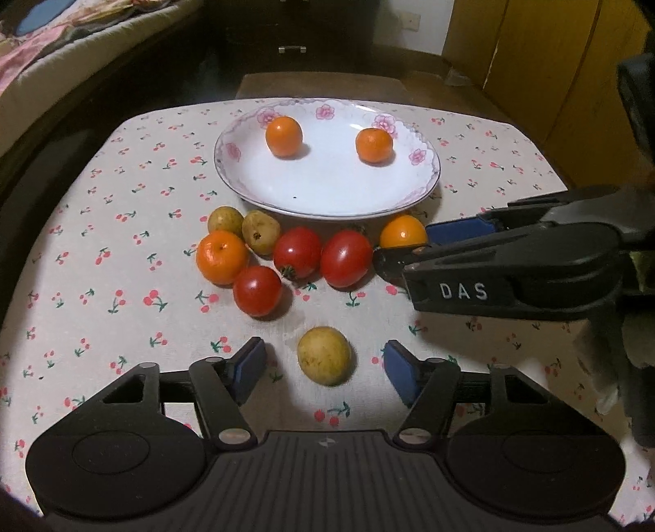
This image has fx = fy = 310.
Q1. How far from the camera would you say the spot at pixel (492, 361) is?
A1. 6.7 inches

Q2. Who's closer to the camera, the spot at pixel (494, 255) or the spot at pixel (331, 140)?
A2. the spot at pixel (494, 255)

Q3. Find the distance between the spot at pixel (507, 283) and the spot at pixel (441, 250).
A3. 1.7 inches

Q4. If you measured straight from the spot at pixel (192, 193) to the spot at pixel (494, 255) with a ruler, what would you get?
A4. 9.0 inches

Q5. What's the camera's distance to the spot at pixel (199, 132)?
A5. 11.5 inches

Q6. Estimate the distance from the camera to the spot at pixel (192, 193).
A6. 9.2 inches

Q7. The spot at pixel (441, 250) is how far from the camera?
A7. 5.0 inches

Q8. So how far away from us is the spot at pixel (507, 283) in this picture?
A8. 3.4 inches

